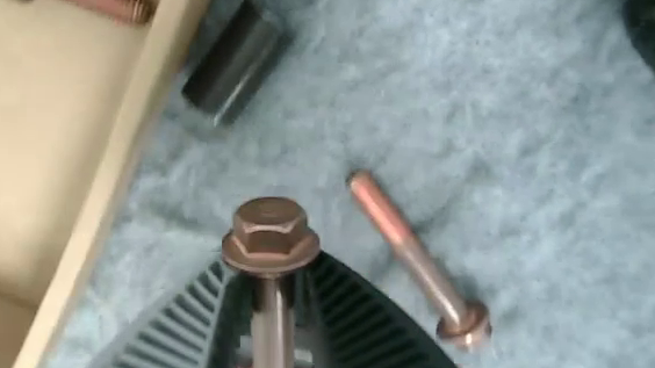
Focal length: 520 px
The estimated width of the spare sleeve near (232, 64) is 1.8 cm.
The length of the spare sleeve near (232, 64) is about 3.5 cm.
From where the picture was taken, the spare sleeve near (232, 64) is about 15.0 cm away.
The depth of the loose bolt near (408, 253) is 18.4 cm.
